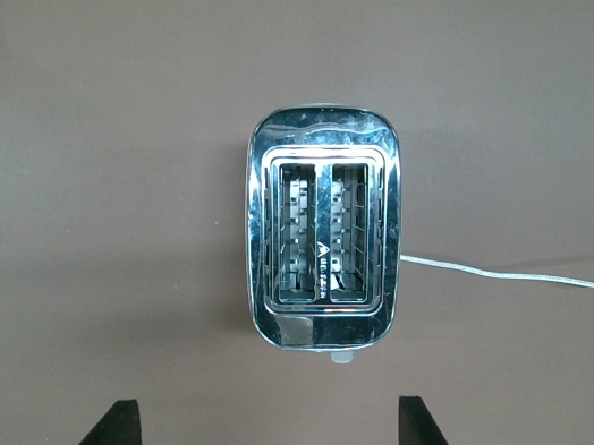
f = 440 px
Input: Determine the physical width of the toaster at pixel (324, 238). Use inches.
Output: 6.1 inches
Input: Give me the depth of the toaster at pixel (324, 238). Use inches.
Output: 17.2 inches
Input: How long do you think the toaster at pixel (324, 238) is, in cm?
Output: 24.5 centimeters
